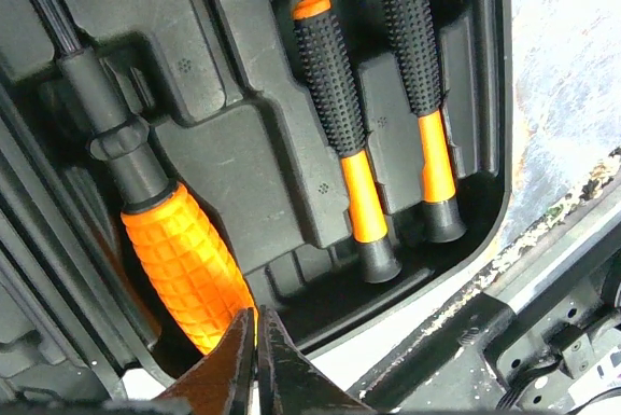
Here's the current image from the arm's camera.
**Question:** gap between jaw tips and the fat orange knurled tool handle near x=186, y=264?
**Answer:** 3.0cm

